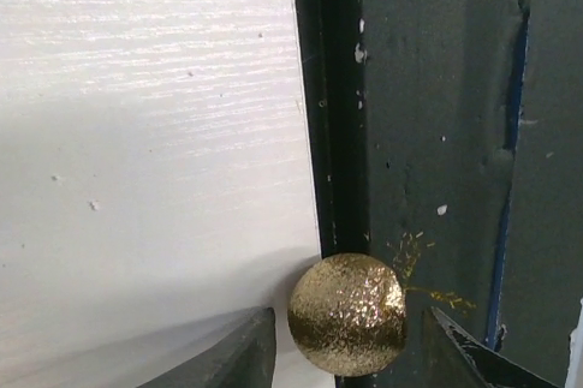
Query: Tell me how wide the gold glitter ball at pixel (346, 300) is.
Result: about 3.6 centimeters
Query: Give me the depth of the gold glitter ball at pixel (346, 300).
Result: about 13.9 centimeters
